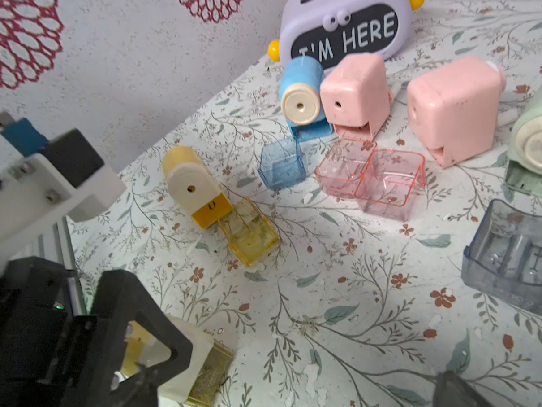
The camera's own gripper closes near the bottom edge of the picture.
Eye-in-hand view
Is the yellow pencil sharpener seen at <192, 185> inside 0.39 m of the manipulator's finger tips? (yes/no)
Yes.
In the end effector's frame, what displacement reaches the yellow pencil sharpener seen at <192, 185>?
Left by 0.122 m, then down by 0.029 m, then forward by 0.259 m.
